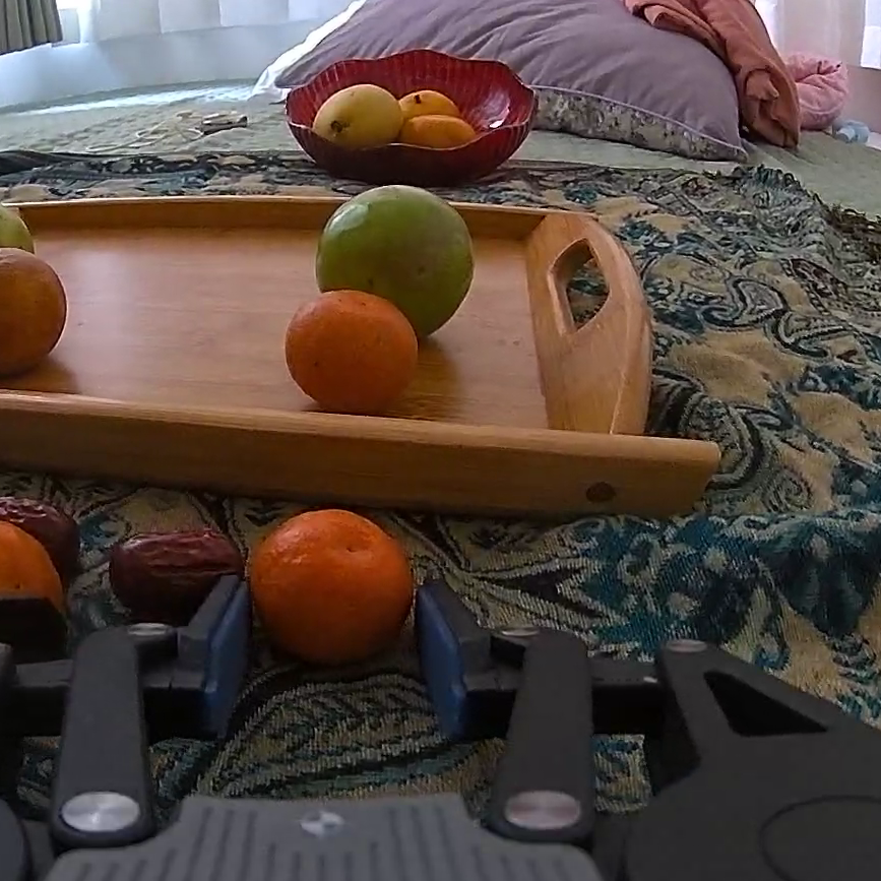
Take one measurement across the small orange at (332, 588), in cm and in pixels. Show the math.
Physical size ≈ 3.3 cm
Opposite edges: (307, 512), (357, 660)
Size in pixels = √((357 - 307)² + (660 - 512)²) = 156 px
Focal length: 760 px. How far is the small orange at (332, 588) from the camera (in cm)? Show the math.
Distance from the camera = focal length × physical size / size in pixels = 760 × 3.3 / 156 = 16.1 cm
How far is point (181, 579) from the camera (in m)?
0.147
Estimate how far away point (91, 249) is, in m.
0.405
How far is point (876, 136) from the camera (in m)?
1.186
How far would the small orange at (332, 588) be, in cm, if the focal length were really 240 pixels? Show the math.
Distance from the camera = focal length × physical size / size in pixels = 240 × 3.3 / 156 = 5.1 cm
